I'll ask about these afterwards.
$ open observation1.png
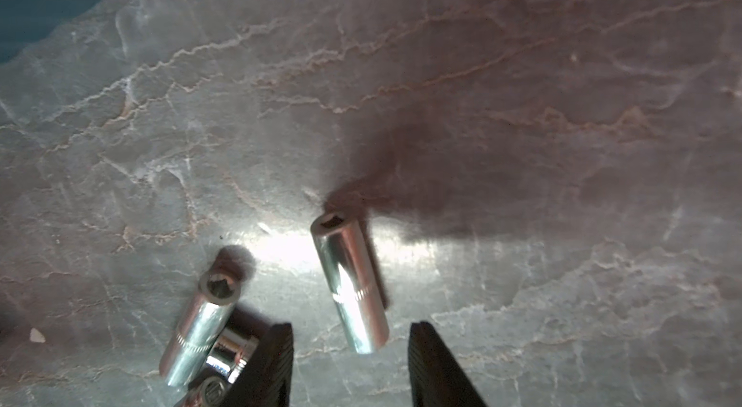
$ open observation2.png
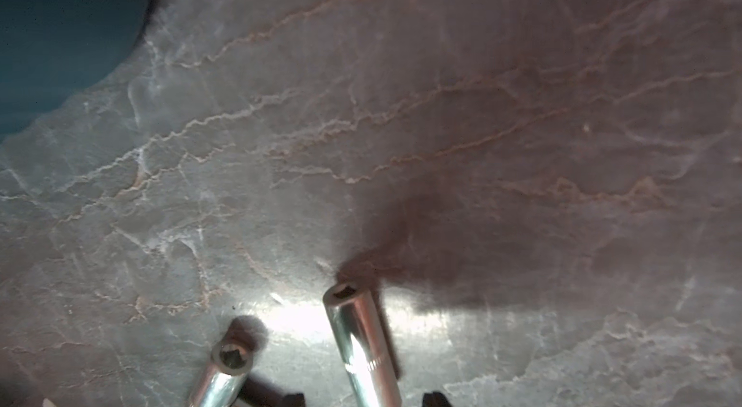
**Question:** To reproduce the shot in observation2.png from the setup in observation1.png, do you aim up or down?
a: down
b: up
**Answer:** b: up

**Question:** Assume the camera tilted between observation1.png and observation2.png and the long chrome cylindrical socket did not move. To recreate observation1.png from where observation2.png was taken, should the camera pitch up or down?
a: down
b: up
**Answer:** a: down

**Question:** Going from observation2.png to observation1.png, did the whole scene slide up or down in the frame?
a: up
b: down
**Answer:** a: up

